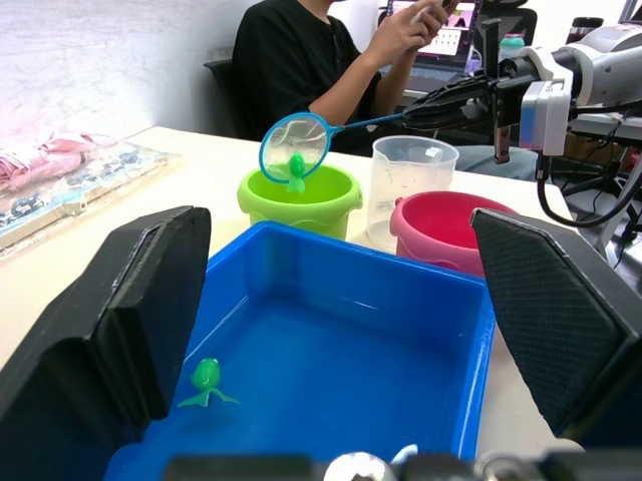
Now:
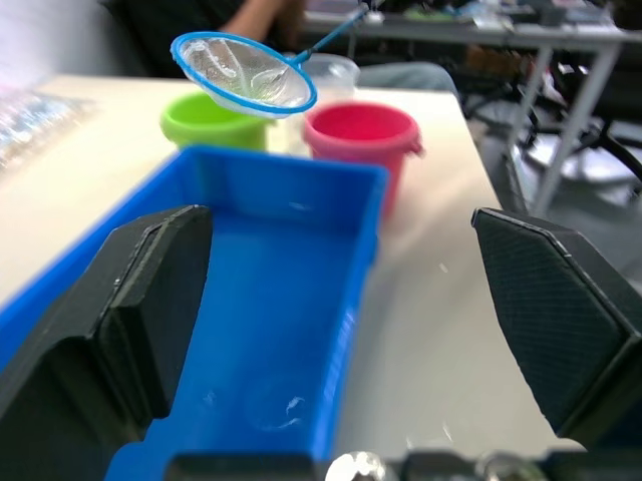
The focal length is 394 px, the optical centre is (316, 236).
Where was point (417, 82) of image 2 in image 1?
[510, 167]
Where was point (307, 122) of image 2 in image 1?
[396, 212]
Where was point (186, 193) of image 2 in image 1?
[248, 273]
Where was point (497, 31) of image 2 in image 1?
[604, 121]
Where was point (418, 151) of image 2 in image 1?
hidden
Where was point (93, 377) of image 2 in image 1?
on the gripper
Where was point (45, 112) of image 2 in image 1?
[134, 162]
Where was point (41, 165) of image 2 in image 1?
[116, 215]
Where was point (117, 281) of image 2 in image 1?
on the gripper
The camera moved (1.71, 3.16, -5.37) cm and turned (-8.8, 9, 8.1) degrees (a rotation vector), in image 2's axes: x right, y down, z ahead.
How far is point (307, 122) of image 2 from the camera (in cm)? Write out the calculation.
Match in image 1: (396, 212)
Lens distortion: small
Corrected for the turn = (396, 212) rotated by (8.8, -9, -8.1) degrees = (326, 144)
Parallax in y = 144 - 122 = 22 px
Pixels from centre = 144 - 236 = -92 px
Depth = (focal length * move down - pixels from centre * move ahead) / parallax = (394 * 3.16 - (-92) * (-5.37)) / 22 = (1245.04 - 494.04) / 22 = 751 / 22 = 34.1 cm
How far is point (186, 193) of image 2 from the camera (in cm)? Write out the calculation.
Match in image 1: (248, 273)
Lens distortion: small
Corrected for the turn = (248, 273) rotated by (8.8, -9, -8.1) degrees = (184, 227)
Parallax in y = 227 - 193 = 34 px
Pixels from centre = 227 - 236 = -9 px
Depth = (focal length * move down - pixels from centre * move ahead) / parallax = (394 * 3.16 - (-9) * (-5.37)) / 34 = (1245.04 - 48.33) / 34 = 1196.71 / 34 = 35.2 cm
